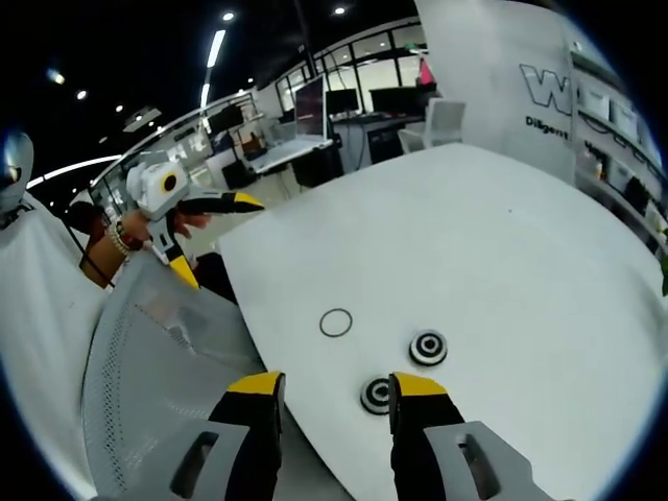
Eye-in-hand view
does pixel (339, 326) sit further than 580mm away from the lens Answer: no
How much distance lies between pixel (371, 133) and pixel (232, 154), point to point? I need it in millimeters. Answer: 2578
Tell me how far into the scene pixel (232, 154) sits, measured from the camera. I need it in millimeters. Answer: 3170
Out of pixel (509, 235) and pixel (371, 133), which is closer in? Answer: pixel (509, 235)
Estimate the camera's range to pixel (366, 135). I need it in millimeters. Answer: 1903
